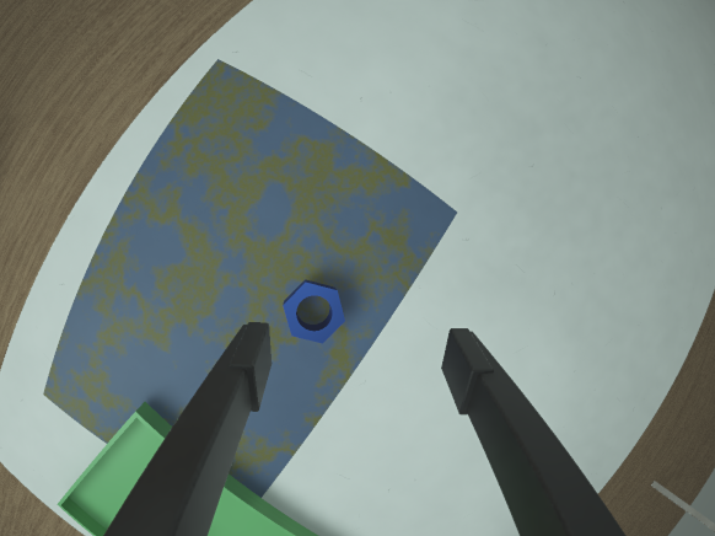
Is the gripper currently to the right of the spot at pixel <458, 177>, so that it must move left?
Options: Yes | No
No
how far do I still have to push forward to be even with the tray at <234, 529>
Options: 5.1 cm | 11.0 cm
5.1 cm
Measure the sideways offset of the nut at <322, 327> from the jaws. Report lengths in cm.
1.9 cm left
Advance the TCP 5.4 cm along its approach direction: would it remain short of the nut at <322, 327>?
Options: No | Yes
Yes
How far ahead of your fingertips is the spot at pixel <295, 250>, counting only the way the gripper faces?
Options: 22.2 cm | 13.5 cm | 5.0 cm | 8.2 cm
13.5 cm
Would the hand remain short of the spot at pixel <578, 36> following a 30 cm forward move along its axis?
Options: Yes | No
No
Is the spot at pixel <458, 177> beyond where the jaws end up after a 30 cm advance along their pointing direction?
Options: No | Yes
No
